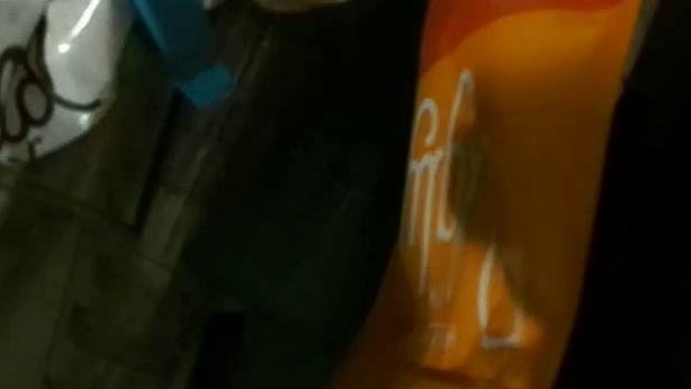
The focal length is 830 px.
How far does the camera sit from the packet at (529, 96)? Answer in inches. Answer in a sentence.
Measured from the camera, the packet at (529, 96) is 7.1 inches away.

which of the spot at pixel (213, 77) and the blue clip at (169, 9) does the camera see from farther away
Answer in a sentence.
Of the spot at pixel (213, 77) and the blue clip at (169, 9), the one farther from the camera is the spot at pixel (213, 77).

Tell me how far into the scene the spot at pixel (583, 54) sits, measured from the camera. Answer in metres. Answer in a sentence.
The camera is separated from the spot at pixel (583, 54) by 0.173 metres.

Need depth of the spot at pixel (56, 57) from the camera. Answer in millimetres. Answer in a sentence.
The range from the camera to the spot at pixel (56, 57) is 181 millimetres.

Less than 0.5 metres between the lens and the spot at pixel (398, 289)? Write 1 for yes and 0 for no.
1

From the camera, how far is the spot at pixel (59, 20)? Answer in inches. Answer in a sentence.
The spot at pixel (59, 20) is at a depth of 7.1 inches.

